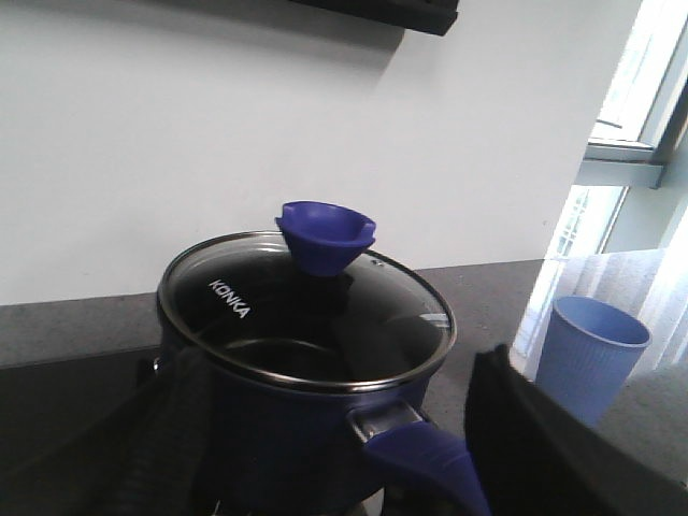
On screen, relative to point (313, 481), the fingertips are higher.
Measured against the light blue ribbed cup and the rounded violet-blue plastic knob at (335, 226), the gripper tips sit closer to the rounded violet-blue plastic knob.
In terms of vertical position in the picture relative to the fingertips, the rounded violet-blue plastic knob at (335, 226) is further up.
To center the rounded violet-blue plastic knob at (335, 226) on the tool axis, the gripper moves 2 mm to the left and 31 mm down.
